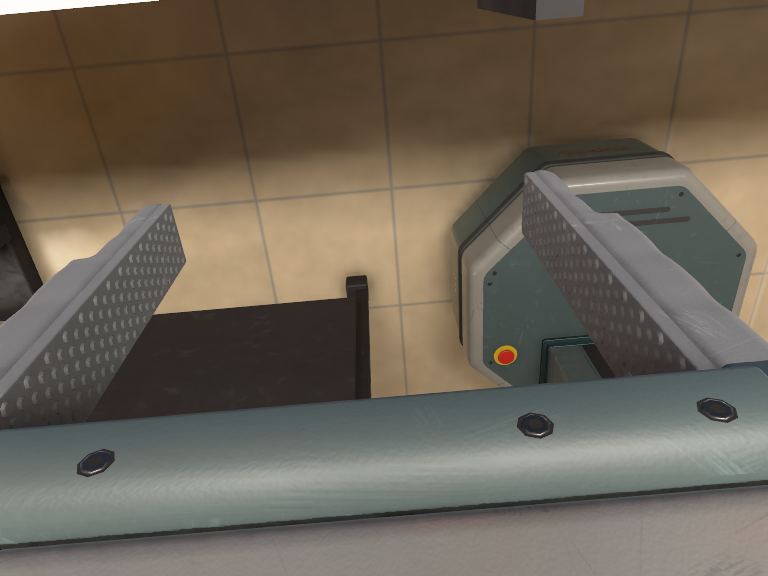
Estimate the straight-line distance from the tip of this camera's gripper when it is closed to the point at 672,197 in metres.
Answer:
0.933

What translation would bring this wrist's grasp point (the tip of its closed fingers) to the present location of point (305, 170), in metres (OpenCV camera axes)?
(-0.156, -0.227, 0.977)

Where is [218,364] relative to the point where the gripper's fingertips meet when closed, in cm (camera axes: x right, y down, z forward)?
(-30.0, 17.1, 83.0)

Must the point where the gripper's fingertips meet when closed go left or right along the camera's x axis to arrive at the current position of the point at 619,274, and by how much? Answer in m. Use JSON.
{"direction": "right", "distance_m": 0.068}

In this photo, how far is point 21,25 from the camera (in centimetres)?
102.8

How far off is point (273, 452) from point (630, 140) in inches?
47.90

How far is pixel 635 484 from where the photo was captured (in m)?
0.064

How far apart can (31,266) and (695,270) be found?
4.614ft

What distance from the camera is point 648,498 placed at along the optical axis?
62 millimetres

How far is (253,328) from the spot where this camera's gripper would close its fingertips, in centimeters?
97.3

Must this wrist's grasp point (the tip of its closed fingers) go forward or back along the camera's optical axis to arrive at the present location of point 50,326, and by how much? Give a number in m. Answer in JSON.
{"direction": "back", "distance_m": 0.078}

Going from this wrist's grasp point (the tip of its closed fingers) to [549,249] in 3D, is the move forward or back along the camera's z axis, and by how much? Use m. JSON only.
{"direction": "back", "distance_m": 0.031}

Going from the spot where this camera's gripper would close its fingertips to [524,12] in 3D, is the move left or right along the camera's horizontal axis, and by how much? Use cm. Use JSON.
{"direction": "right", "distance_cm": 7.5}

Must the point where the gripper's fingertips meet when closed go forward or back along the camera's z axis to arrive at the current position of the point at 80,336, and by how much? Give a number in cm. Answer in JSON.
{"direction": "back", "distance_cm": 7.3}

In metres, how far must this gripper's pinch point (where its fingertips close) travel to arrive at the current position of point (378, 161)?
1.004

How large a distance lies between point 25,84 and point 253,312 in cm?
62.8

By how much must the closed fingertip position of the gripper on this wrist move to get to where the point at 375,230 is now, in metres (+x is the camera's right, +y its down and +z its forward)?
(-0.007, -0.105, 1.051)

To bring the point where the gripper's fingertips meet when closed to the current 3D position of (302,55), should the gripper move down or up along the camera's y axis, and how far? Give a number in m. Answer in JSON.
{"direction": "up", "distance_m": 0.428}

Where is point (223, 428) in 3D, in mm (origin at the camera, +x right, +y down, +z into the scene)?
(-22, 20, 77)

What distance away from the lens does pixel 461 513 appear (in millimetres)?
62
